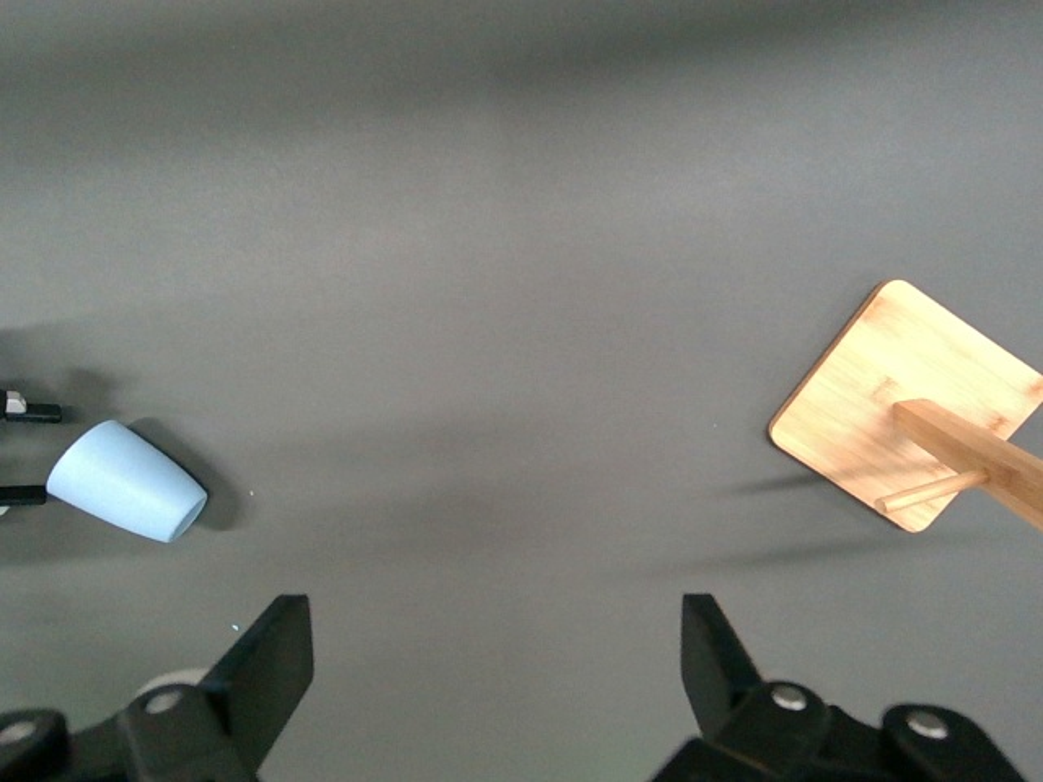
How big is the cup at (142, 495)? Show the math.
Real span ≈ 11.9 cm
Edges: (69, 448), (190, 525)
Span in the image = √((190 - 69)² + (525 - 448)²) = 143 px
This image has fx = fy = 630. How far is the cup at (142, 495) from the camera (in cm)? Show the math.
Distance = focal length × real span / span in the image = 630 × 11.9 / 143 = 52.4 cm
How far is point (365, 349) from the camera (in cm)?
55.5
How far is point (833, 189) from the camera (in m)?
0.486
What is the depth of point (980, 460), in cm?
39.3
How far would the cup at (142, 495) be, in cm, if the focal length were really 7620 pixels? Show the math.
Distance = focal length × real span / span in the image = 7620 × 11.9 / 143 = 634.1 cm
